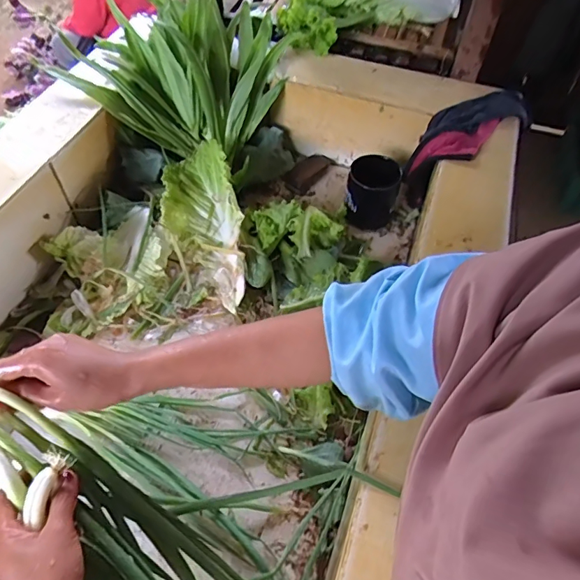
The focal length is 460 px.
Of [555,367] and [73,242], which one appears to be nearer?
[555,367]

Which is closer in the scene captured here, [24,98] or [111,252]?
[111,252]

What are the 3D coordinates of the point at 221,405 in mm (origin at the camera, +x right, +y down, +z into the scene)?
(-85, 143, 566)

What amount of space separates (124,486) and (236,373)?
0.437 ft

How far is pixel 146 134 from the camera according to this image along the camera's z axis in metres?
0.715

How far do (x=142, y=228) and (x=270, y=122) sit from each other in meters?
0.290

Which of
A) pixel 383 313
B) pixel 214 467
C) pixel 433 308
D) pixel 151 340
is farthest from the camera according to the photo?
pixel 151 340

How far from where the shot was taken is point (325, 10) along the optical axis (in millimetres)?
717

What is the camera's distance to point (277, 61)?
2.352ft

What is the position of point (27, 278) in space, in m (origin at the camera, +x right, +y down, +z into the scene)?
(-0.366, -0.016, 0.638)

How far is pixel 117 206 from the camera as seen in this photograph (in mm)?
687

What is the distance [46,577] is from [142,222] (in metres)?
0.494

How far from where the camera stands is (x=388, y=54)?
2.467 feet

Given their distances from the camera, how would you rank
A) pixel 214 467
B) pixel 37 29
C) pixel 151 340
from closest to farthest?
pixel 214 467 < pixel 151 340 < pixel 37 29

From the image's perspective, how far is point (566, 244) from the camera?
26.0cm

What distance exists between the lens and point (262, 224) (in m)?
0.697

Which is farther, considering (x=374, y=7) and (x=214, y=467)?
(x=374, y=7)

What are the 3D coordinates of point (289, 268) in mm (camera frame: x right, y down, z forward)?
(-1, -32, 681)

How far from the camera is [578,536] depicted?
0.186m

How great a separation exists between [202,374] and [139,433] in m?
0.194

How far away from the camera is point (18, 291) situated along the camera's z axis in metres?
0.631

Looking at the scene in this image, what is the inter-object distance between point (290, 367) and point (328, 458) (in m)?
0.170

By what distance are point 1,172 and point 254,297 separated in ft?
1.189
